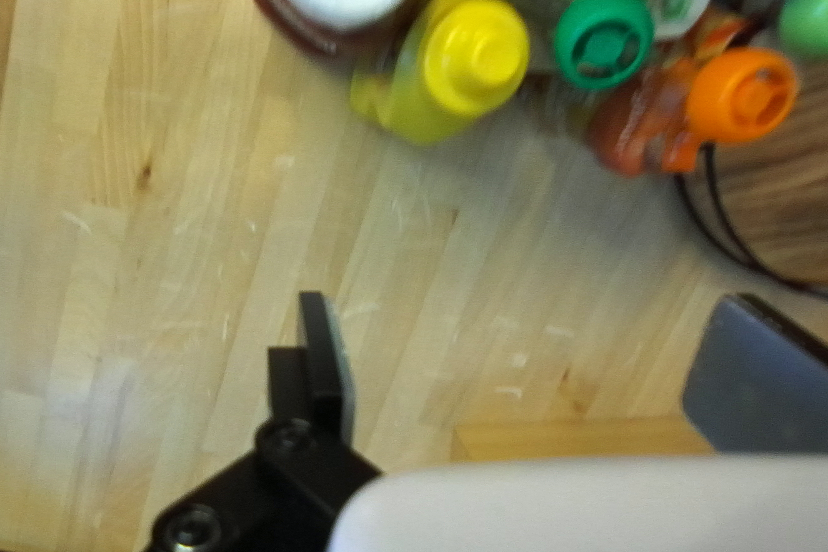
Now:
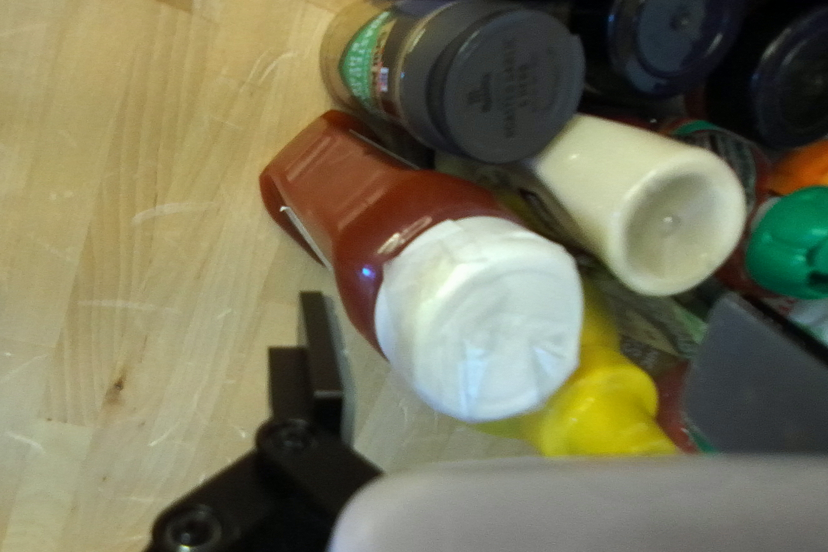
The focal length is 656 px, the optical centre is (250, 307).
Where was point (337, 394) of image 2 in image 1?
on the gripper
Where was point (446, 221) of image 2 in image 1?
out of view
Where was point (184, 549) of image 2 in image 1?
on the gripper
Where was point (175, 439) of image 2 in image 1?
[196, 226]
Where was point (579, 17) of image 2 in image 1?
out of view
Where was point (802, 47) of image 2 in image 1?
out of view
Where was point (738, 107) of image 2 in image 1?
out of view
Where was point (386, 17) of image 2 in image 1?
out of view
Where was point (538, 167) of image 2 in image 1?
out of view
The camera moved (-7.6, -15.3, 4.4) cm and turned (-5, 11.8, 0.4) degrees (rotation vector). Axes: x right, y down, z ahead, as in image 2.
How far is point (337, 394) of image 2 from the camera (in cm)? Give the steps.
Match in image 1: it moves with the camera, so can't triangulate
Depth by eye ~ 12.2 cm
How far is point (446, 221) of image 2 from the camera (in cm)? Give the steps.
Match in image 1: out of view, so can't triangulate
Depth by eye ~ 17.5 cm
